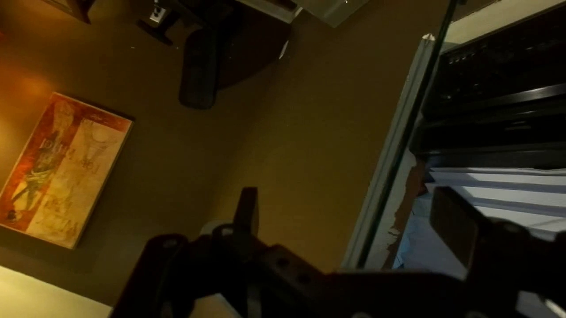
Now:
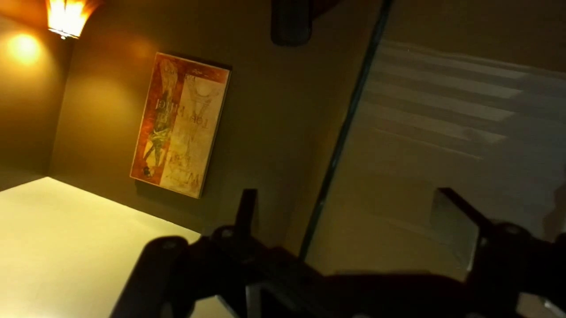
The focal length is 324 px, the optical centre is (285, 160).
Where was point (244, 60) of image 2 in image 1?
[149, 114]
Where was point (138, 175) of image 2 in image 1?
[1, 219]
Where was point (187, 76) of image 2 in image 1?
[84, 120]
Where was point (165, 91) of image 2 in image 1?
[55, 131]
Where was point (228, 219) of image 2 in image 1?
[105, 274]
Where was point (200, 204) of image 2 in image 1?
[72, 256]
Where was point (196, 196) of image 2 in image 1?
[70, 246]
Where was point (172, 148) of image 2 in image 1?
[50, 192]
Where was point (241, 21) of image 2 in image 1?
[151, 79]
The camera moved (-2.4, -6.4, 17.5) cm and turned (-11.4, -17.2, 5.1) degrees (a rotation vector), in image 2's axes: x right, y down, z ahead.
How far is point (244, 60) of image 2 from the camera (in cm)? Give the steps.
Match in image 1: (149, 114)
Lens distortion: small
Without the rotation = (149, 114) rotated by (11.4, 17.2, -5.1) degrees = (244, 59)
Parallax in y = 59 − 60 = -1 px, too small to triangulate
Estimated depth ≈ 209.8 cm
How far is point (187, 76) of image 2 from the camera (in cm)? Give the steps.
Match in image 1: (84, 120)
Lens distortion: small
Without the rotation = (84, 120) rotated by (11.4, 17.2, -5.1) degrees = (191, 74)
Parallax in x = 191 − 187 = 4 px, too small to triangulate
Estimated depth ≈ 216.7 cm
